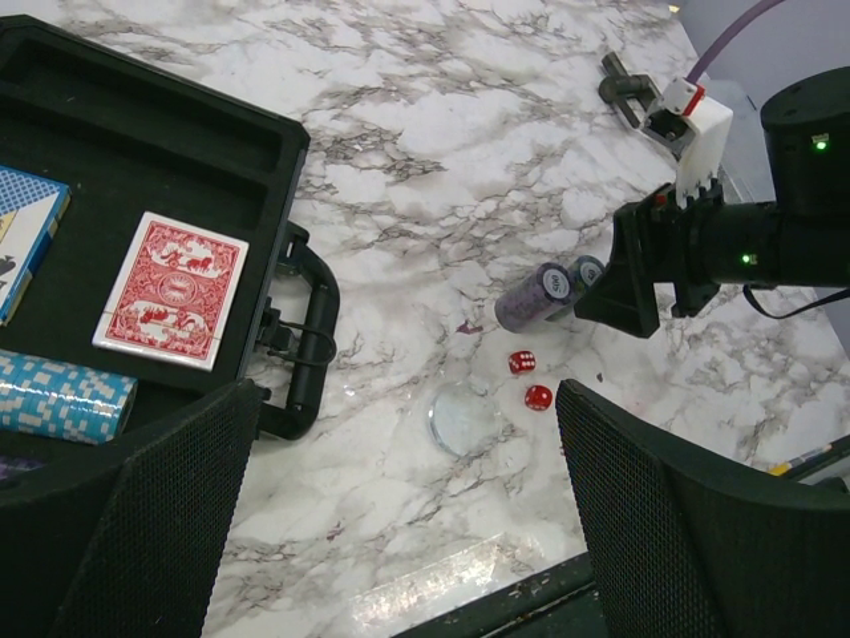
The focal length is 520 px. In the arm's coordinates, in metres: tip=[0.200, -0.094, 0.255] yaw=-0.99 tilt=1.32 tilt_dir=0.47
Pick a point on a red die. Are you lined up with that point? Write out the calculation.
Red die: at (521, 362)
Where the gripper would land, going straight down: (276, 488)
Offset right in the image ≈ 0.194 m
Offset up in the image ≈ 0.114 m
Image right, in the arm's axes = (cos(yaw), sin(yaw)) = (cos(-0.99), sin(-0.99)) = (0.549, -0.836)
Image up, in the arm's axes = (-sin(yaw), cos(yaw)) = (0.836, 0.549)
Move = offset right × image right + offset up × image up = 0.194 × (0.549, -0.836) + 0.114 × (0.836, 0.549) = (0.202, -0.100) m
Target = tip + move = (0.200, -0.094) + (0.202, -0.100) = (0.402, -0.194) m
Distance to move = √(0.202² + (-0.100)²) = 0.225 m
Lined up (within 0.02 m)? 0.225 ≥ 0.02, so no
